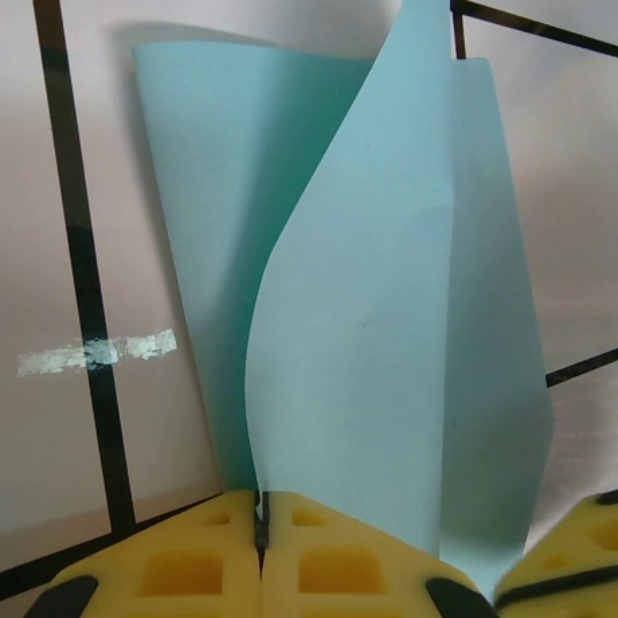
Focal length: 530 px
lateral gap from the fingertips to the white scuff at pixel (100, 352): Left by 0.025m
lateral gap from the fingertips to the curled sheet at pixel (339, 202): Right by 0.015m
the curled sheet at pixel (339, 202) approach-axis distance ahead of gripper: 0.035m
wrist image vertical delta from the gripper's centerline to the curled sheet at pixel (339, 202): Up by 0.048m
